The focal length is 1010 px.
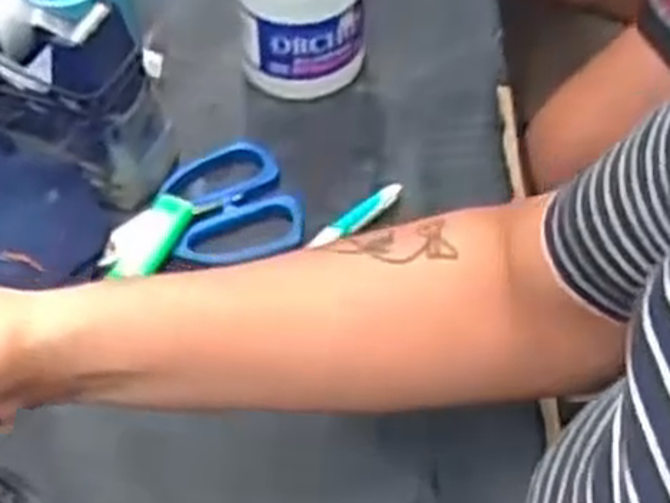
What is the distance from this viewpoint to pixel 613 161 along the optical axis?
351 mm

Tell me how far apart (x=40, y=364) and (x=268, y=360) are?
86 mm

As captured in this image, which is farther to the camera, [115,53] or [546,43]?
[546,43]

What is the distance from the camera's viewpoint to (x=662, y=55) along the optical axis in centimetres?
97.4

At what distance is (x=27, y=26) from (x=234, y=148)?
138 millimetres

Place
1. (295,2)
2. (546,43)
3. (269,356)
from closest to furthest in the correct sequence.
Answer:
(269,356), (295,2), (546,43)

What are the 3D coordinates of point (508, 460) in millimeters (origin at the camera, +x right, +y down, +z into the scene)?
(82, 100, 496)

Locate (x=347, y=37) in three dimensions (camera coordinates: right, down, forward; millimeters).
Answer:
(7, -128, 607)

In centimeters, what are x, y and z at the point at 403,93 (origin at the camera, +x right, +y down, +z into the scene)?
(4.1, -9.7, 62.9)

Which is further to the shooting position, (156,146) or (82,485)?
(156,146)

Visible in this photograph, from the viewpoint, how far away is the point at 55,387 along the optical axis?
1.166ft

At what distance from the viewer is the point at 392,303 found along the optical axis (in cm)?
39.5

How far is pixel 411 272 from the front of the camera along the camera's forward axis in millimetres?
399

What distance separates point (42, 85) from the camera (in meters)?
0.529

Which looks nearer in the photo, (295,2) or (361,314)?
(361,314)

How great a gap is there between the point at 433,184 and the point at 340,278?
0.231 m

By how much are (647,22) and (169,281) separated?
0.726 meters

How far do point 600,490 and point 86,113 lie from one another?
0.349 meters

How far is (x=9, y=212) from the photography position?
1.811 feet

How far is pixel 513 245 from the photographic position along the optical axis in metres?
0.401

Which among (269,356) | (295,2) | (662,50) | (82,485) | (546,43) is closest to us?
(269,356)

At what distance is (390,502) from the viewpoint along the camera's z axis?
1.598 feet

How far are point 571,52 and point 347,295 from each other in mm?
1046
